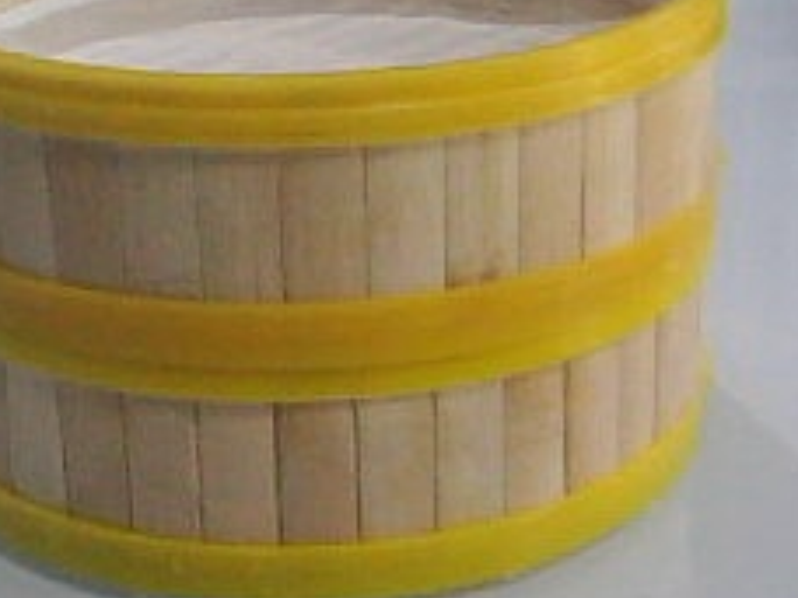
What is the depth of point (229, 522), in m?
0.393
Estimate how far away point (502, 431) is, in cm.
39.7
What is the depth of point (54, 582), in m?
0.414
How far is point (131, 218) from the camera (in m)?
0.370
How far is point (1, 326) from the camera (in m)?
0.397
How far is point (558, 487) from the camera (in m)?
0.411
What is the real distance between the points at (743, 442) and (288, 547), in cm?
14.7
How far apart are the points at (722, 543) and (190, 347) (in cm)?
14.6
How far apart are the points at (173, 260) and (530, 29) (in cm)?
19.7
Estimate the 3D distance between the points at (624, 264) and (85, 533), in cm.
14.1
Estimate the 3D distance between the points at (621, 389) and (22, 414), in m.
0.143
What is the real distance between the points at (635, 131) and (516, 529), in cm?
9.7
